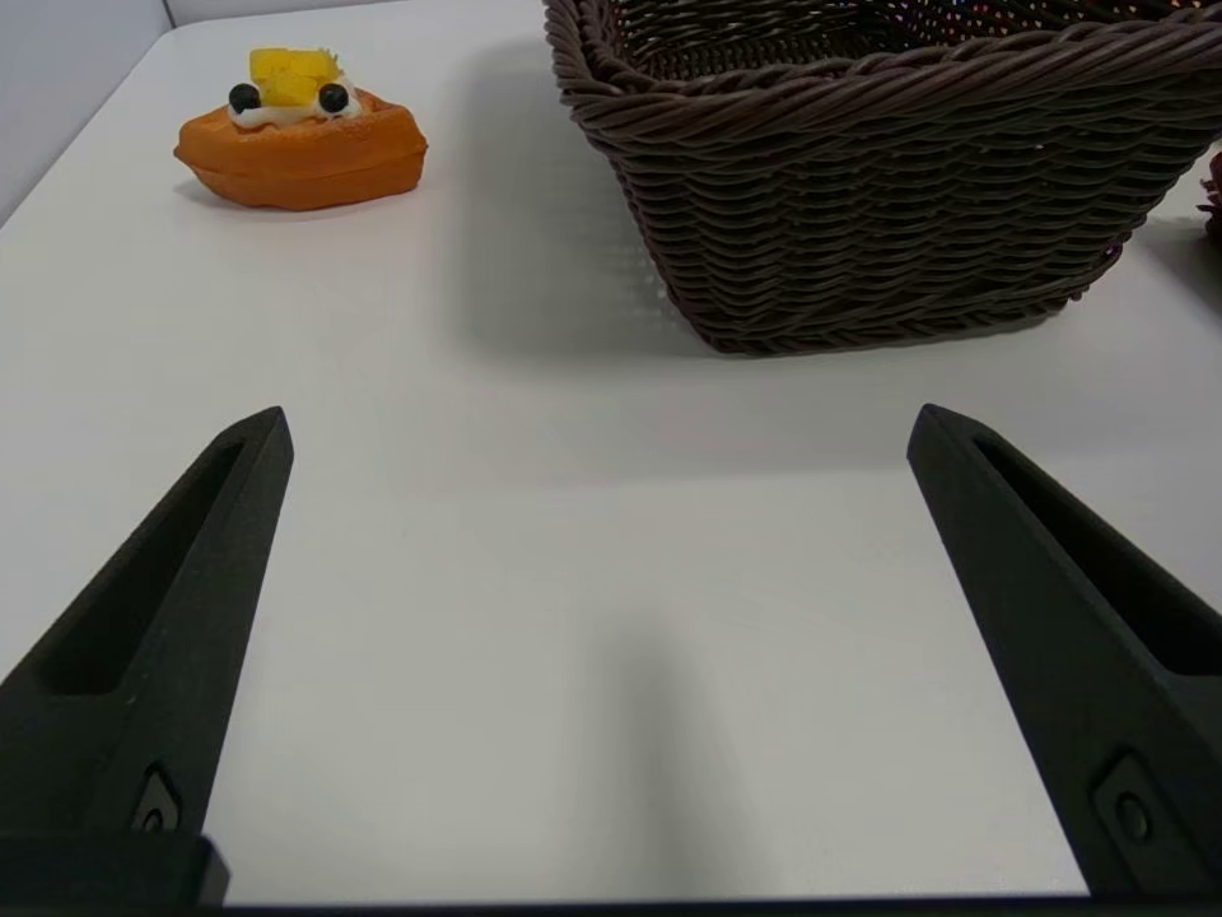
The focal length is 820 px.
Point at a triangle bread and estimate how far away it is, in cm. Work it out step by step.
Pixel: (301, 140)
Opposite edges: (260, 206), (353, 85)
Span in pixels = sqrt((353 - 260)^2 + (206 - 85)^2) = 153 px
Physical span: about 6.9 cm
Depth = focal length * physical span / span in pixels = 820 * 6.9 / 153 = 37.0 cm
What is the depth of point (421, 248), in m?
0.348
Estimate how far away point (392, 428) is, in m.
0.270
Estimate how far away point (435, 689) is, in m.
0.202
